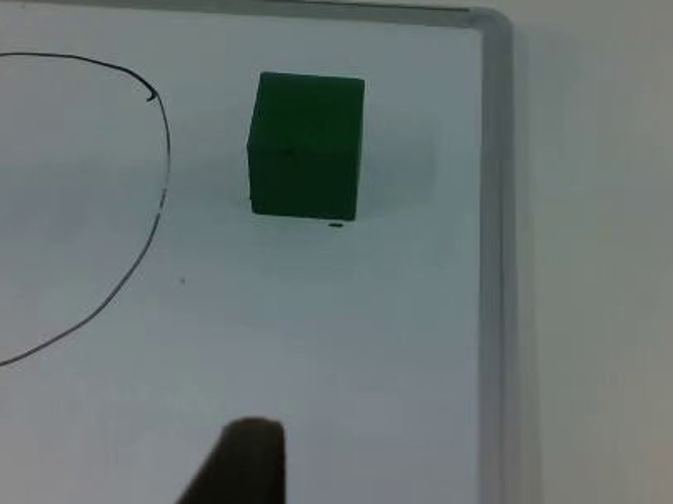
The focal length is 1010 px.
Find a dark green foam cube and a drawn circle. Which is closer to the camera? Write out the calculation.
Dark green foam cube: at (304, 148), depth ≈ 45.3 cm
Drawn circle: at (122, 118), depth ≈ 53.7 cm
Compare the depths: 45.3 < 53.7
Closer to the camera: dark green foam cube
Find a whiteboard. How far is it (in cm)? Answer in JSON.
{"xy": [34, 469], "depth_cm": 40.5}
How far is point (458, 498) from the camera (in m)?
0.40
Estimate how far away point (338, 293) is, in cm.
46.0
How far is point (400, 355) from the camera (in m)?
0.44
